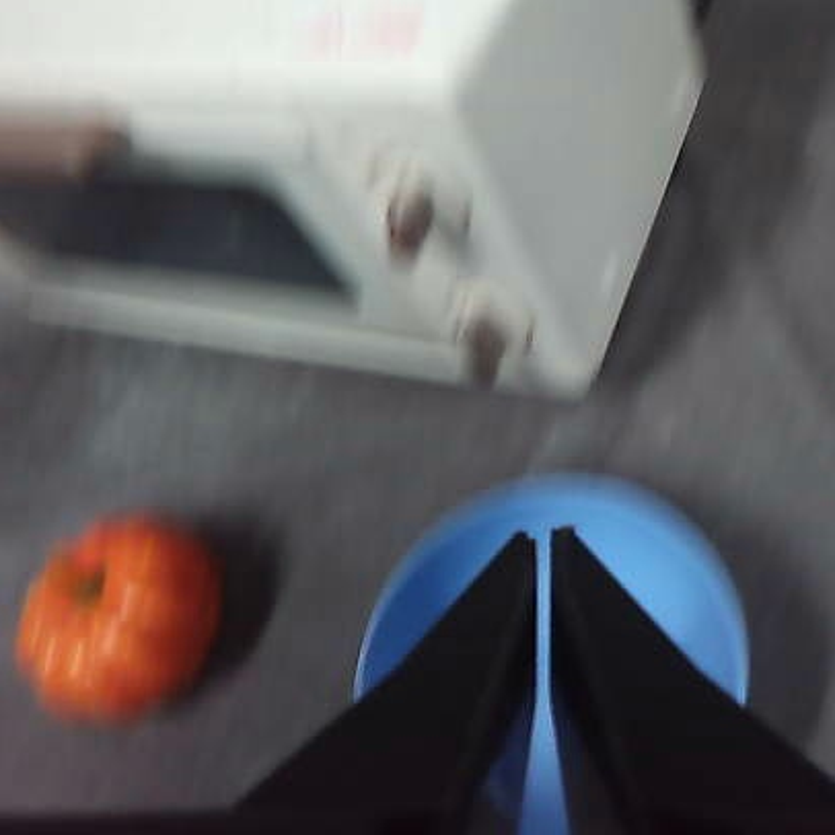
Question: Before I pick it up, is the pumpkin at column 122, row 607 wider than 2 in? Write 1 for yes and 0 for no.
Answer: 1

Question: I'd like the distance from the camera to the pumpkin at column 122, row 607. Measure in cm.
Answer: 36.8

